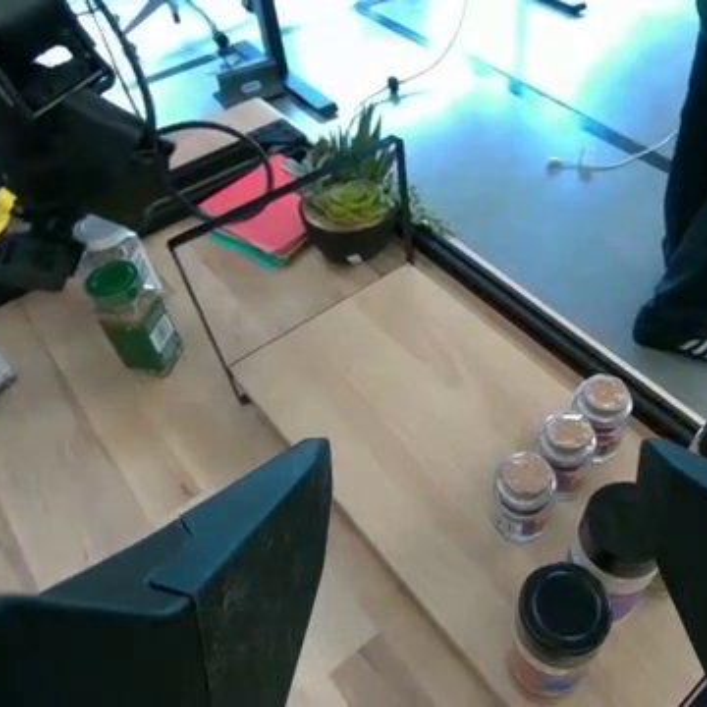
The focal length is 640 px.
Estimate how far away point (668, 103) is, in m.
2.406
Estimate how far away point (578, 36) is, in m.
2.795
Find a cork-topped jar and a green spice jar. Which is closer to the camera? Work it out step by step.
Cork-topped jar: pixel (566, 433), depth ≈ 41.6 cm
Green spice jar: pixel (130, 311), depth ≈ 52.8 cm
Depths: 41.6 < 52.8
Closer to the camera: cork-topped jar
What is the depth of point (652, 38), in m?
2.742
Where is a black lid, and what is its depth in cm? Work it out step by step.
Position in the image: (609, 529)
Edges: (603, 485), (621, 575)
Size in the image = √((621 - 603)² + (575 - 485)²) = 92 px
Actual size ≈ 4.5 cm
Distance = focal length × actual size / size in the image = 640 × 4.5 / 92 = 31.3 cm
